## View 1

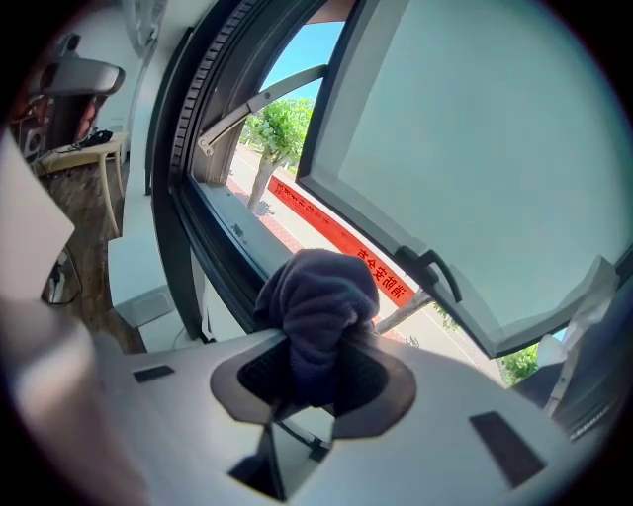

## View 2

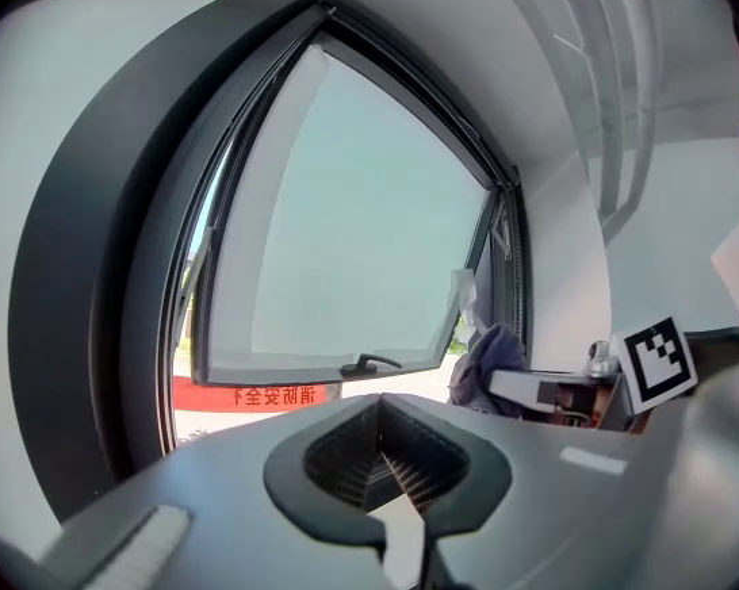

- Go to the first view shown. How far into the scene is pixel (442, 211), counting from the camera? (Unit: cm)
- Looks like 24.4 cm.
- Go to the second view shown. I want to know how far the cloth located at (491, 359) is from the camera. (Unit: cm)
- I'd estimate 17.3 cm.
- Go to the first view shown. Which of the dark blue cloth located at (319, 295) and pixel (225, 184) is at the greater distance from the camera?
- Pixel (225, 184) is the farther one.
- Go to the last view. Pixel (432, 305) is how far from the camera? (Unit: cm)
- I'd estimate 70.5 cm.
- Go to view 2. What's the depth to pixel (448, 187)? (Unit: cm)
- Pixel (448, 187) sits about 60.4 cm away.
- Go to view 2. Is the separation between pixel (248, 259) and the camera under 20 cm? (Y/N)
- N
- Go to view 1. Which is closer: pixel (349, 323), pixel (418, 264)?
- I'd say pixel (349, 323).
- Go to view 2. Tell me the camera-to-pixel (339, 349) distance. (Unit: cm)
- Estimated at 54.3 cm.
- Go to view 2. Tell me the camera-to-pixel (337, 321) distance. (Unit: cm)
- Looks like 51.9 cm.
